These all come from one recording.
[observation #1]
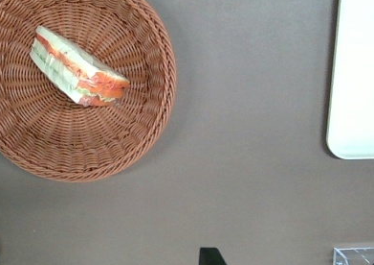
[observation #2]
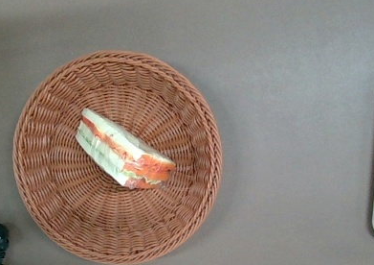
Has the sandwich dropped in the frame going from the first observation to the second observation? yes
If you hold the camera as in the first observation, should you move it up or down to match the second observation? up
